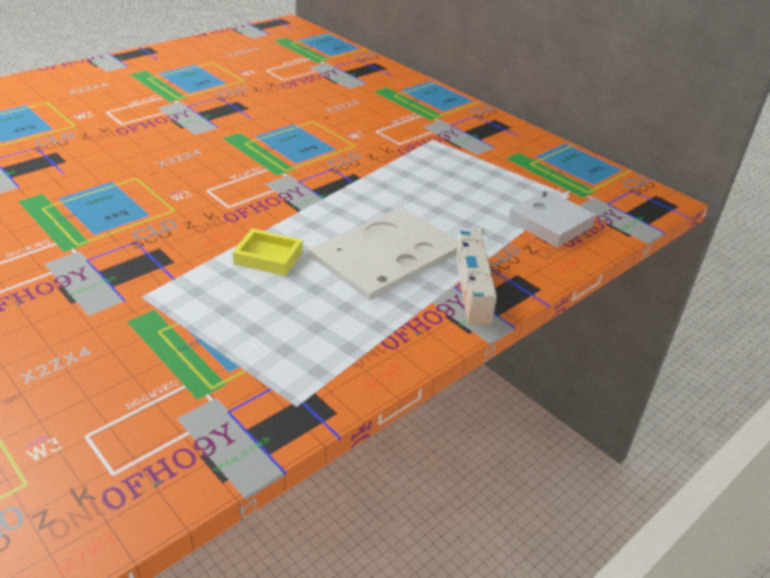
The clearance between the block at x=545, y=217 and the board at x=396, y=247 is 112 millimeters.
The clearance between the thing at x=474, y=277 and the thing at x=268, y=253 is 210 millimeters.
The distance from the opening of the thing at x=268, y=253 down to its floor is 13 millimeters.
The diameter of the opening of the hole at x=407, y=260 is 30 millimeters.
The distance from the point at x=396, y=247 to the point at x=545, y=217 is 230 millimeters.
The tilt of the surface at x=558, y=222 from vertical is 90 degrees.
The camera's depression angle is 38 degrees.
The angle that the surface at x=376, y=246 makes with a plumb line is 85 degrees.
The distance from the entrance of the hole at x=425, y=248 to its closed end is 5 millimeters.
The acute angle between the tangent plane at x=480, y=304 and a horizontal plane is 89 degrees.
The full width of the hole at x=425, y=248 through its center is 30 millimeters.
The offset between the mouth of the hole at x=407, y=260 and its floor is 8 millimeters.
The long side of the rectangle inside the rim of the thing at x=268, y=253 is 61 millimeters.
